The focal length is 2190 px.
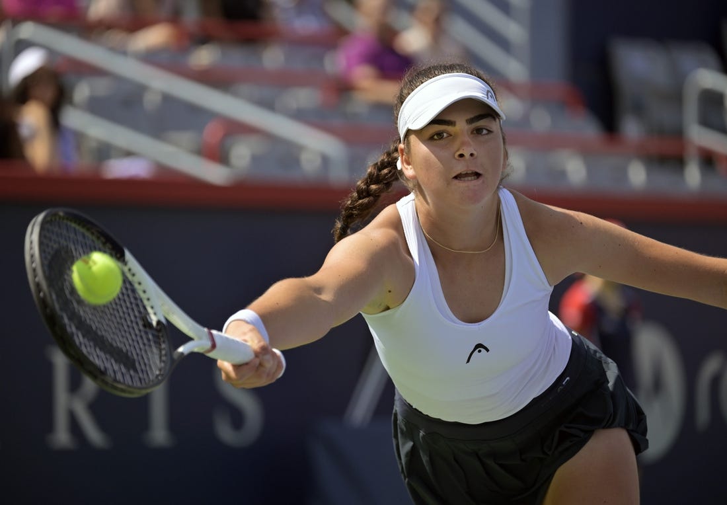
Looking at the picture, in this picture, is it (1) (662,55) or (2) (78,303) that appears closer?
(2) (78,303)

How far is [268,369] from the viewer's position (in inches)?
193

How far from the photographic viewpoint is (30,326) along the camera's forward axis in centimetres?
1171

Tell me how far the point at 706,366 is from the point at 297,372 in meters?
3.35

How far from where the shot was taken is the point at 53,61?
17.0m

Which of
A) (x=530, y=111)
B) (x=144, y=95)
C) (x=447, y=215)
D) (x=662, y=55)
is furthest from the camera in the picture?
(x=662, y=55)

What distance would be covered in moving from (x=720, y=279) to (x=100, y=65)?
9.28m

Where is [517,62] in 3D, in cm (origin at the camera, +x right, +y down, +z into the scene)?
(168, -206, 2377)

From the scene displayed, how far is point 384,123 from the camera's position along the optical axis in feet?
58.6

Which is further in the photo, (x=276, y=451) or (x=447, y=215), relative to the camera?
(x=276, y=451)

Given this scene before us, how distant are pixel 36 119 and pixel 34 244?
861cm

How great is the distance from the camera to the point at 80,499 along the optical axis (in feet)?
38.9

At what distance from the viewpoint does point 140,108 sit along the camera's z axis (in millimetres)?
16500

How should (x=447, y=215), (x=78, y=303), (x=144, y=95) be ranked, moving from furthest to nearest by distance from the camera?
(x=144, y=95), (x=447, y=215), (x=78, y=303)

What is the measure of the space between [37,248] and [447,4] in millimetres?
19060

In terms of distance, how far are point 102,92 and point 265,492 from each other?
4698 millimetres

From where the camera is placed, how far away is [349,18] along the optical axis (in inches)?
864

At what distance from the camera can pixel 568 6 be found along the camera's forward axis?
82.9 feet

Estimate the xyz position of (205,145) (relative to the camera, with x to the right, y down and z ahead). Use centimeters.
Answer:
(-110, -74, 1515)

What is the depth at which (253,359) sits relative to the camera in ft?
15.8

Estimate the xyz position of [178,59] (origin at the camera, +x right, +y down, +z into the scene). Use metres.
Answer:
(-1.54, -1.61, 18.19)

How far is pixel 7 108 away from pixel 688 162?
855cm

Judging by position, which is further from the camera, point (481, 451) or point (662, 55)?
point (662, 55)
